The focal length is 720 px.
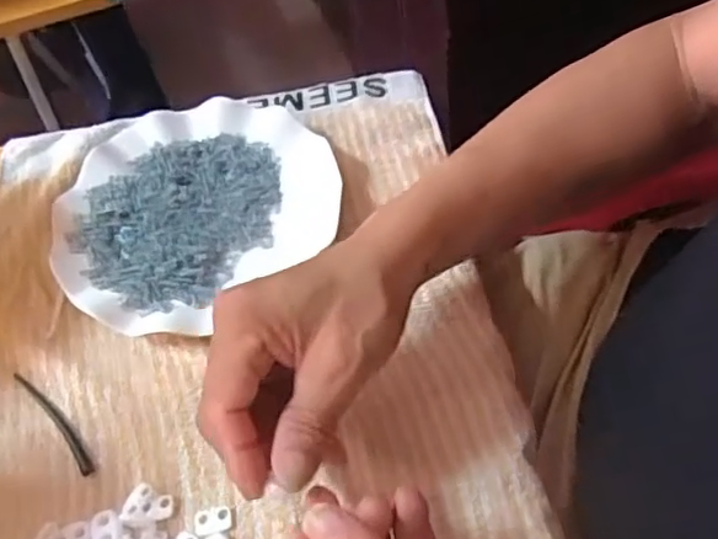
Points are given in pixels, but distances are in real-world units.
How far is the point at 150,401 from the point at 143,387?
0.013 m

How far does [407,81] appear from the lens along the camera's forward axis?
535 millimetres

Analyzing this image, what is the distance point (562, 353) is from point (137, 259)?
0.269 meters

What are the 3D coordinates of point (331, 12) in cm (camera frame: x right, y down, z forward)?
(-6.3, -58.8, 165.0)

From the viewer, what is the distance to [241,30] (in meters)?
1.630

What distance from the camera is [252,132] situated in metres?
0.503

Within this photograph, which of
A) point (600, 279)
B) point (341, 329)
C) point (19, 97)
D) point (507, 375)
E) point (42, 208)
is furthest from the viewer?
point (19, 97)

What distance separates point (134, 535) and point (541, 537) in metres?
0.201

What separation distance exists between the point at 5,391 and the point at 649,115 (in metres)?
0.400

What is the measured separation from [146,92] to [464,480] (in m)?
1.348

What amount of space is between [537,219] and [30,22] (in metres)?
0.532

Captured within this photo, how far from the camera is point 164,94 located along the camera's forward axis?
1.537 meters

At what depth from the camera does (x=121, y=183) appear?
0.482m

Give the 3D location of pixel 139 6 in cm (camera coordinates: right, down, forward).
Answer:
(-44.5, -53.2, 145.9)

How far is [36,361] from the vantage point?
43.0 cm

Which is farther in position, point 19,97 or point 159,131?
point 19,97

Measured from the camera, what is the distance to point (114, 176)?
1.598ft

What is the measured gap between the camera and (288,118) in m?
0.511

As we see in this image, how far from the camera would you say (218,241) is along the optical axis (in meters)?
0.454

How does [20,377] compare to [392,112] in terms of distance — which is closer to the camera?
[20,377]

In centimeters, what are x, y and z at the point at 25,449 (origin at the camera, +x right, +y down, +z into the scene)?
(-18.6, 10.1, 40.2)

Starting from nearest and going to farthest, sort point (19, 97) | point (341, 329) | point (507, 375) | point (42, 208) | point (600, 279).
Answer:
point (341, 329)
point (507, 375)
point (600, 279)
point (42, 208)
point (19, 97)

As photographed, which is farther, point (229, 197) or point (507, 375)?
point (229, 197)
